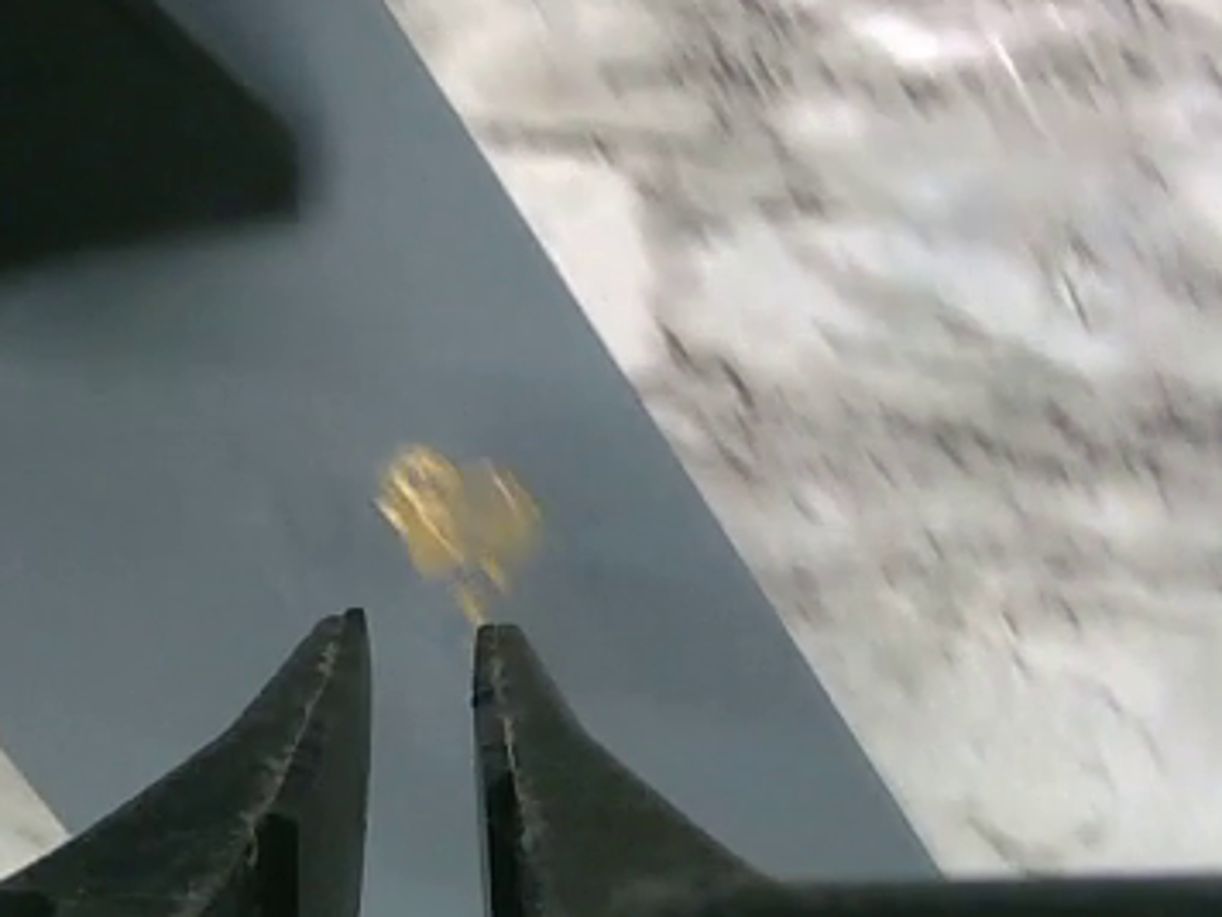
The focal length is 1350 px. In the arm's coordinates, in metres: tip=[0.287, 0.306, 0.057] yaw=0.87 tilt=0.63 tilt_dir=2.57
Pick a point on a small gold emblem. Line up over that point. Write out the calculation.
Small gold emblem: at (468, 520)
Where the gripper would land: (464, 543)
Offset right in the image ≈ 0.000 m
Offset up in the image ≈ 0.004 m
Image right, in the arm's axes = (cos(yaw), sin(yaw)) = (cos(0.87), sin(0.87)) = (0.645, 0.764)
Image up, in the arm's axes = (-sin(yaw), cos(yaw)) = (-0.764, 0.645)
Move = offset right · image right + offset up · image up = 0.000 · (0.645, 0.764) + 0.004 · (-0.764, 0.645) = (-0.003, 0.003) m
New position = tip + move = (0.287, 0.306) + (-0.003, 0.003) = (0.284, 0.309) m
Distance to move = √((-0.003)² + 0.003²) = 0.004 m
Already lined up (within 0.02 m)? 0.004 < 0.02, so yes
